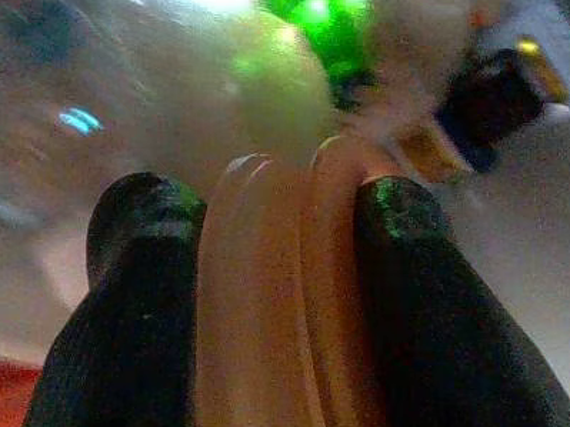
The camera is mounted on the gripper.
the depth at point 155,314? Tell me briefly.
6.4 cm.

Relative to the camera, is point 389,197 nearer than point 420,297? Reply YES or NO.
NO

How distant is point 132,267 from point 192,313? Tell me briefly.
About 0.9 cm.

